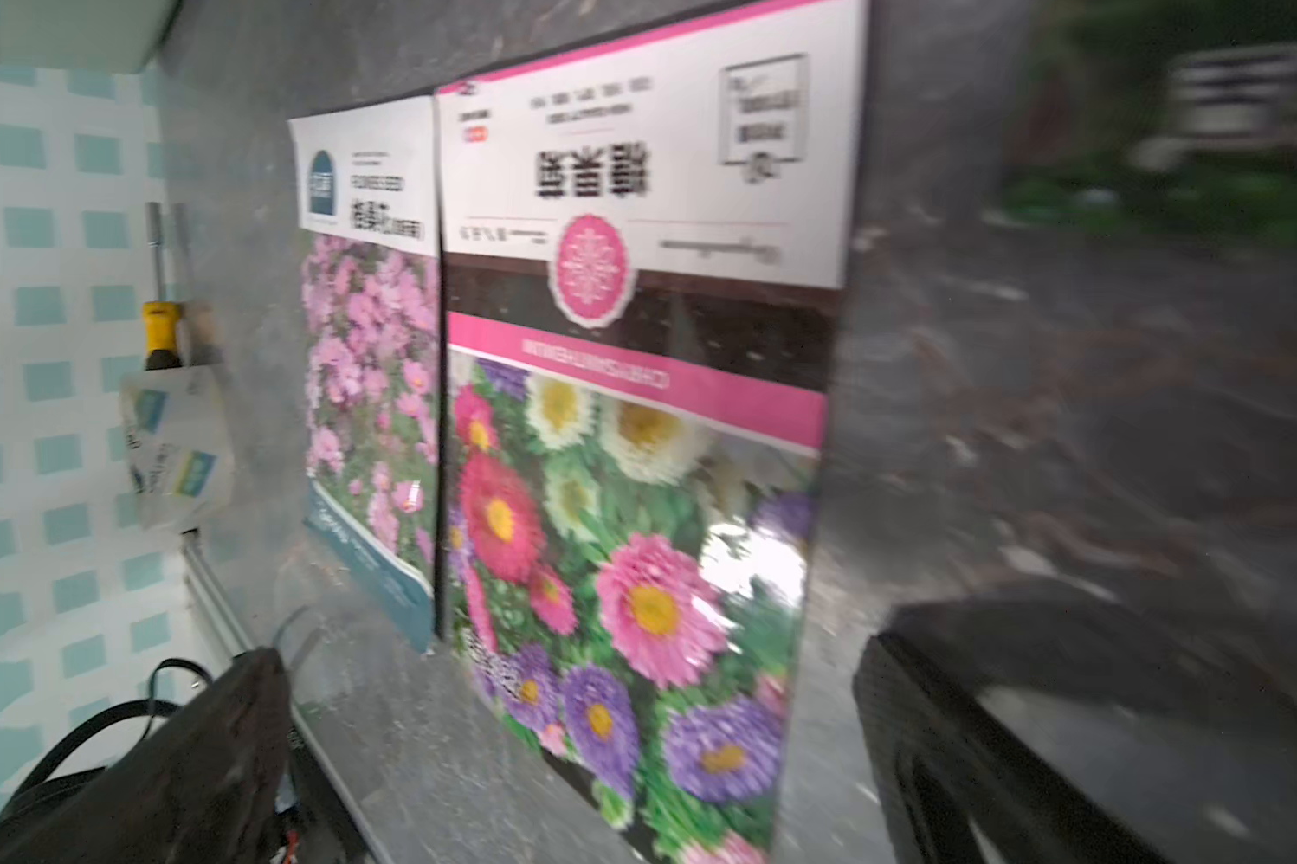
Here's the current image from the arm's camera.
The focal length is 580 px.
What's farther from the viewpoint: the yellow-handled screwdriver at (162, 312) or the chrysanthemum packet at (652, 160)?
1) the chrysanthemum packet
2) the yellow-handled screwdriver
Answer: 2) the yellow-handled screwdriver
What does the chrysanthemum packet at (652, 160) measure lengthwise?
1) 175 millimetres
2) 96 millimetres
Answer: 1) 175 millimetres
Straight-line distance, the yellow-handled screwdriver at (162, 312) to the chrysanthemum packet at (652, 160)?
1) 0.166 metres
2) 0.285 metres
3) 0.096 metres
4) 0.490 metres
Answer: 4) 0.490 metres
